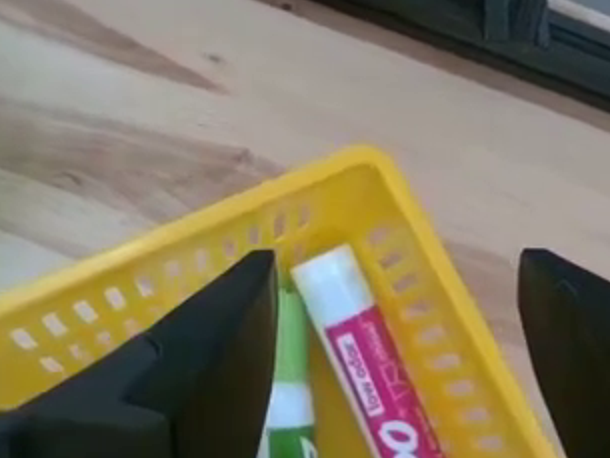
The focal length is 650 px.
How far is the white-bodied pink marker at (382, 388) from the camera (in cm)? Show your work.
True span ~ 1.6 cm
Edges: (351, 403), (406, 378)
Span in the image = sqrt((406 - 351)**2 + (403 - 378)**2) = 60 px
Distance = focal length * true span / span in the image = 650 * 1.6 / 60 = 17.3 cm
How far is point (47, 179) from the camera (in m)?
0.198
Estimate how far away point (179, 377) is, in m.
0.065
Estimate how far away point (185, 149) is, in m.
0.210
